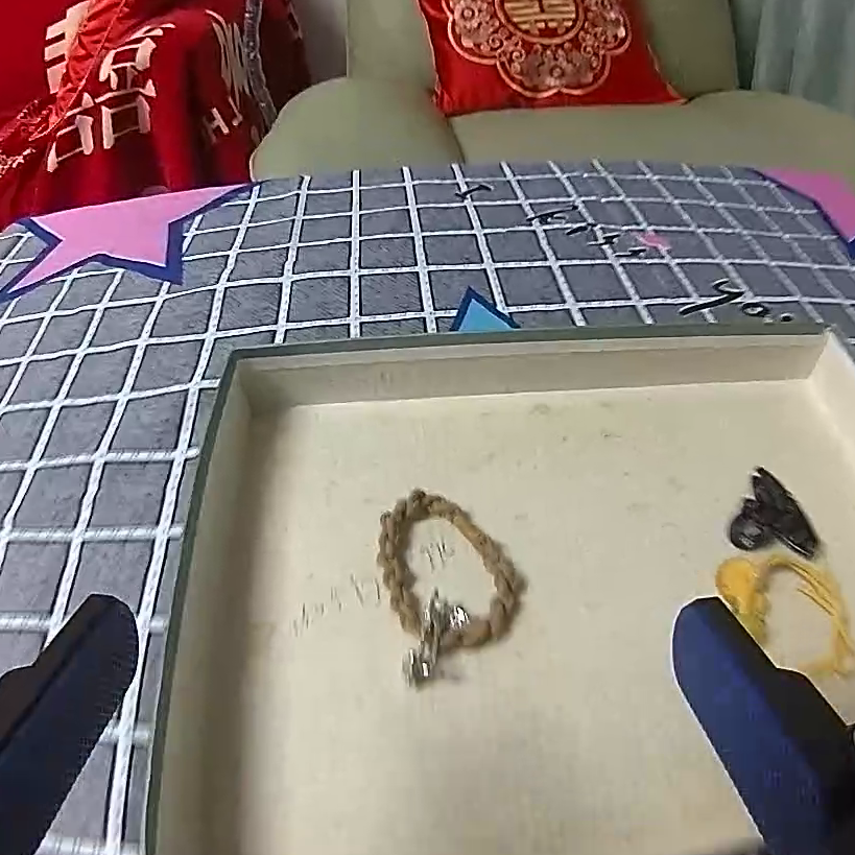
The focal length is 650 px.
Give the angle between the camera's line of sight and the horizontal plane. Roughly 46°.
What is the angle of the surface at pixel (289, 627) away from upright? Roughly 89°.
